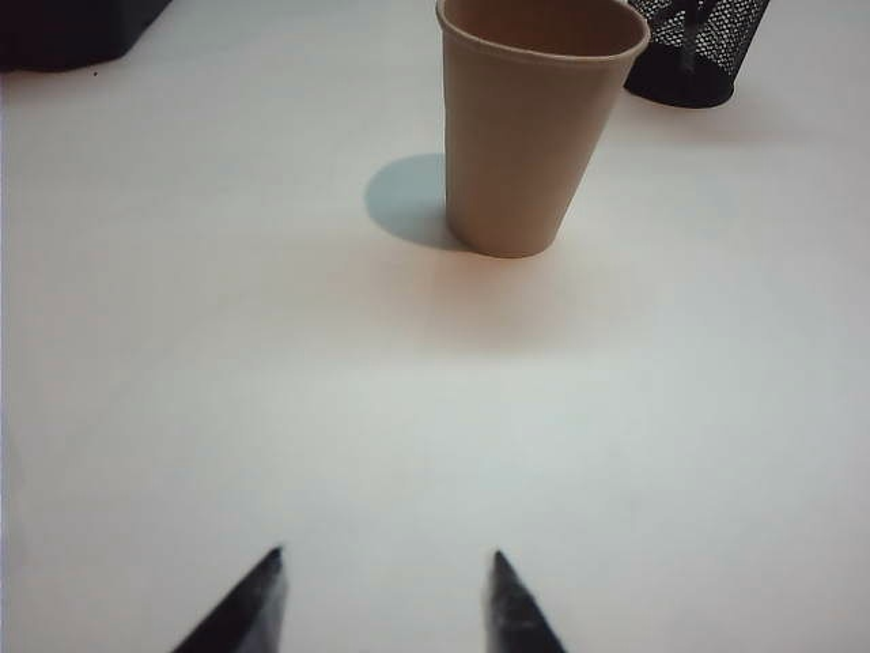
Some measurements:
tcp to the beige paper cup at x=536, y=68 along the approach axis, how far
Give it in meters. 0.152 m
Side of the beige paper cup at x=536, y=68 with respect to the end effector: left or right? right
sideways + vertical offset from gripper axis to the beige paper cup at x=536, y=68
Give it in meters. right 0.037 m, up 0.056 m
